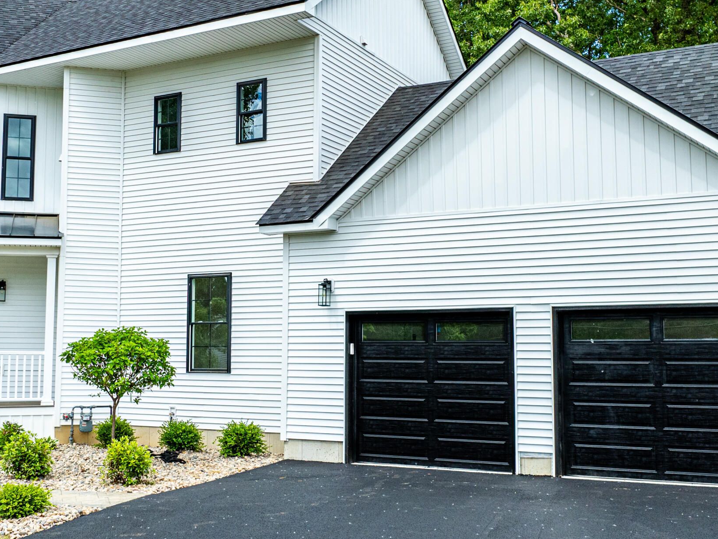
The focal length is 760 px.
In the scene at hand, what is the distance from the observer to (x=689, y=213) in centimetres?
923

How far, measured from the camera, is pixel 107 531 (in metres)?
7.08

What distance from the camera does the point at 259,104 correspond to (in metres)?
12.6

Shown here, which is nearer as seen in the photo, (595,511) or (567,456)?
(595,511)

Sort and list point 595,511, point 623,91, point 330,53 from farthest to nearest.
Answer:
1. point 330,53
2. point 623,91
3. point 595,511

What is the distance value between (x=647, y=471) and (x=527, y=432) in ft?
4.78

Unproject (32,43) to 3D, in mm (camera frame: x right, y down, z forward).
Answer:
(-6221, -4307, 14082)

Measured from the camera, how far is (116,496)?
342 inches

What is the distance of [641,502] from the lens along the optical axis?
823 cm

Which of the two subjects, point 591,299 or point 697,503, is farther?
point 591,299

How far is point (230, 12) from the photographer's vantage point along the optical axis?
39.0ft

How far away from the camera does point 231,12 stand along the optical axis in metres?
11.9

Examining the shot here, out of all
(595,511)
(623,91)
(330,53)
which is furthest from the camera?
(330,53)

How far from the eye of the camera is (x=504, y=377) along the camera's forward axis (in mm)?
10085

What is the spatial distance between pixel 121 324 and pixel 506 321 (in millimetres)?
6800

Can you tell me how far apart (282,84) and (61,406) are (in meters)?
6.60

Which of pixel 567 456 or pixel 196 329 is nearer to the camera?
pixel 567 456

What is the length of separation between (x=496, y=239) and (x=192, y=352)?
17.9ft

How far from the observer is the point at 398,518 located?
7.56 meters

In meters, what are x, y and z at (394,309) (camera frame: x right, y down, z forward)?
(0.50, 0.57, 10.73)

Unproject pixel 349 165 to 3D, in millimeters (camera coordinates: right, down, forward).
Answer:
(-168, -1683, 12239)

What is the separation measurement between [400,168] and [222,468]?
492 cm

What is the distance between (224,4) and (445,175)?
199 inches
